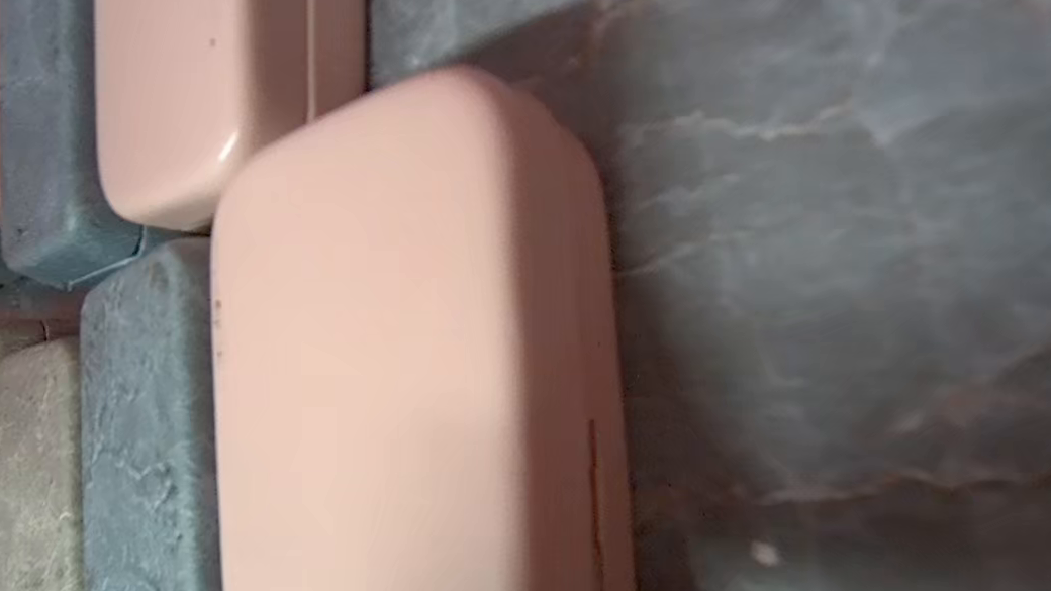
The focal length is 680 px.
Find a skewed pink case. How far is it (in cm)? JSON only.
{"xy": [425, 502], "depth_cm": 8.4}
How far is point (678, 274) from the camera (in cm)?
9.6
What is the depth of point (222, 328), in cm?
11.2
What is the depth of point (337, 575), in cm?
9.3
